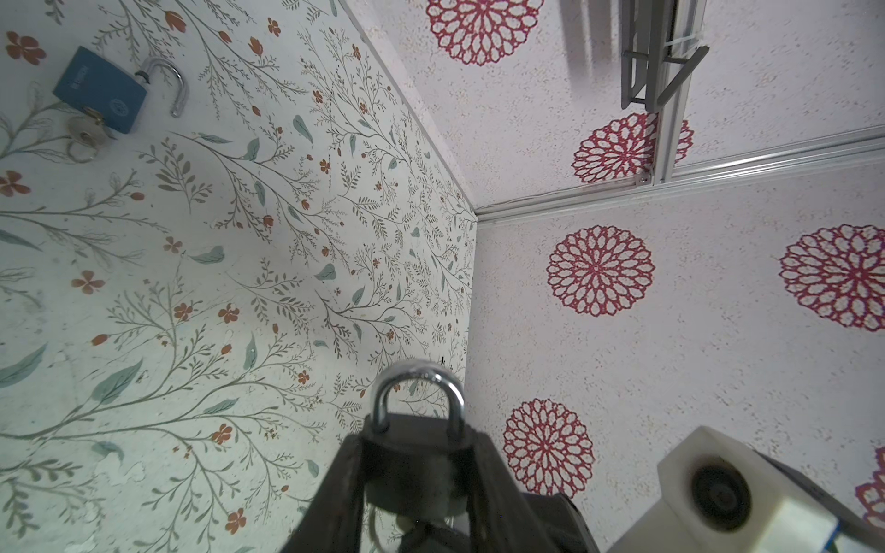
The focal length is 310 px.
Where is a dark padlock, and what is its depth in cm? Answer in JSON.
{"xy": [419, 450], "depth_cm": 8.1}
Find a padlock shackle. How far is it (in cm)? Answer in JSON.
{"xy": [447, 381], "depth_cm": 8.6}
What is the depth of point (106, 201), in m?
0.216
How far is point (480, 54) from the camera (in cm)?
52.6
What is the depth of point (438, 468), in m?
0.080
